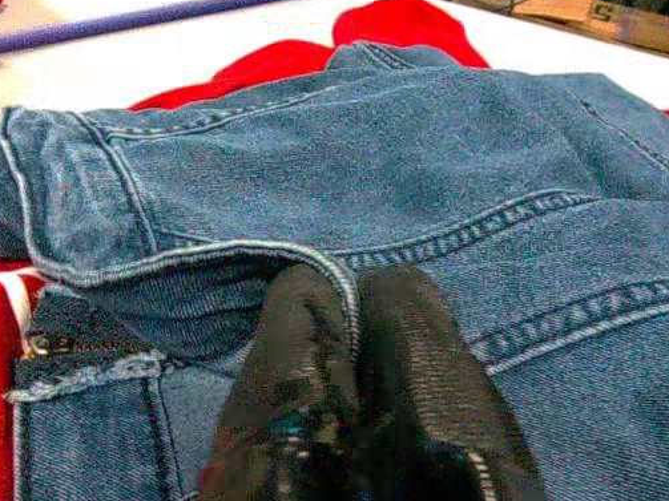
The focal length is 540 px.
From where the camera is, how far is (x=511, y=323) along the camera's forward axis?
0.400ft

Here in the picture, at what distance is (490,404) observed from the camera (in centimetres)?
6.4

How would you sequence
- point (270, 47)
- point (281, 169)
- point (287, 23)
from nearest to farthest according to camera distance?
point (281, 169) < point (270, 47) < point (287, 23)

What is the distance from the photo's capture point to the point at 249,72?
0.341m

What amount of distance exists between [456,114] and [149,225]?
0.361 feet

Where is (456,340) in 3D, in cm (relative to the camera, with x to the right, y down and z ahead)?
(1.6, 1.2, 7.4)

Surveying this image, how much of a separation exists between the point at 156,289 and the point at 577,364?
0.323 ft

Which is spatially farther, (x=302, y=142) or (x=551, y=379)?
(x=302, y=142)

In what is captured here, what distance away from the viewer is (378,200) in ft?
0.549

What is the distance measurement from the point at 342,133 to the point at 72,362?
0.367ft

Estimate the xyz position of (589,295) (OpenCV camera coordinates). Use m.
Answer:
(0.058, 0.010, 0.126)

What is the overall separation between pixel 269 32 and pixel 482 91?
0.889 ft

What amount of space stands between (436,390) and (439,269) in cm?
7.7

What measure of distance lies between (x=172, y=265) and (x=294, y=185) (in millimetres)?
56

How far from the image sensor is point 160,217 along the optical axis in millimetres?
148

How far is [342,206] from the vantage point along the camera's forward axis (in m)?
0.168

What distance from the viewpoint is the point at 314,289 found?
0.271 ft

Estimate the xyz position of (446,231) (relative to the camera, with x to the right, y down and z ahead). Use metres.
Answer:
(0.030, -0.005, 0.147)

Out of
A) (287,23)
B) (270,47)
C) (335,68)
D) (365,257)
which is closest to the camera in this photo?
(365,257)

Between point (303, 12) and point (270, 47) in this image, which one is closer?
point (270, 47)

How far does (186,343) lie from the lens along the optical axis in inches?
5.31

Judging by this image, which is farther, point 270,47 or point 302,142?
point 270,47

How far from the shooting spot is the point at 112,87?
0.321m
